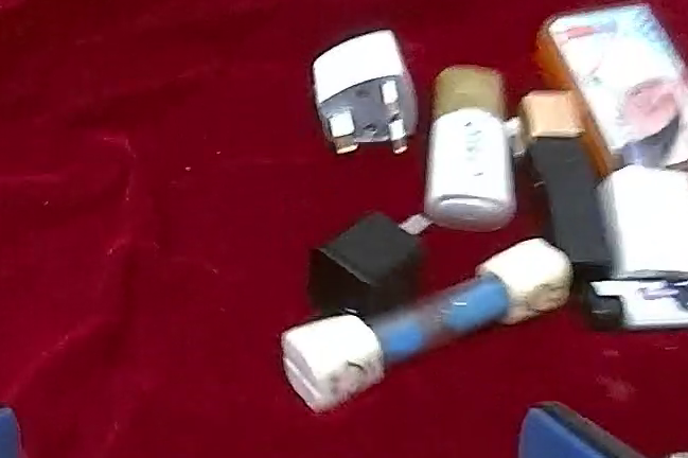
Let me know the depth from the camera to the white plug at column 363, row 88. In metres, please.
0.305 metres.

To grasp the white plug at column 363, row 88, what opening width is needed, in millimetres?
39 millimetres or so.

